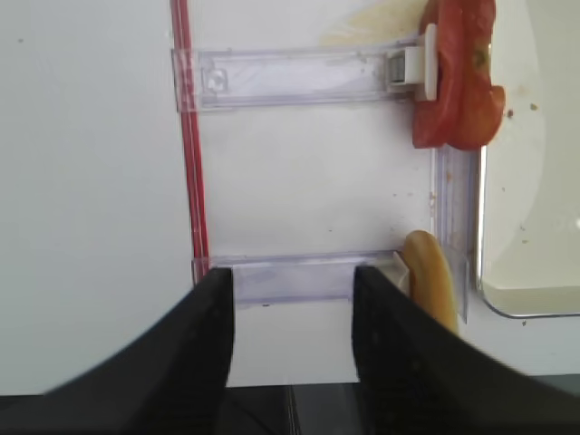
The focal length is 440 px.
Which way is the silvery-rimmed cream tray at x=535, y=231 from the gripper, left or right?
Hmm, right.
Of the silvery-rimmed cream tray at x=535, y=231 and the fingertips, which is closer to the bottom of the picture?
The fingertips are nearer the bottom of the picture than the silvery-rimmed cream tray at x=535, y=231.
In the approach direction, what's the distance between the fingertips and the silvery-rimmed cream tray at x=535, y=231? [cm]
17.3 centimeters or so.
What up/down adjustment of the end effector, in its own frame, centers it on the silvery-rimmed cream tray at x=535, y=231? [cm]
Go 6.4 centimeters down.
